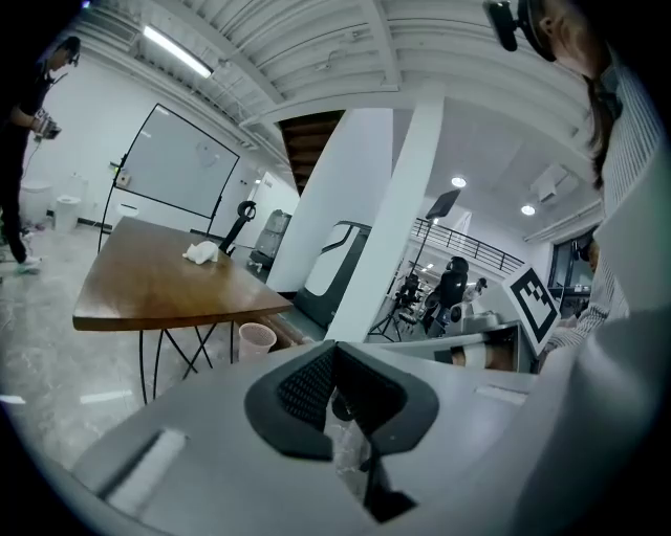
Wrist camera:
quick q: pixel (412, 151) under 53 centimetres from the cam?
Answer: no
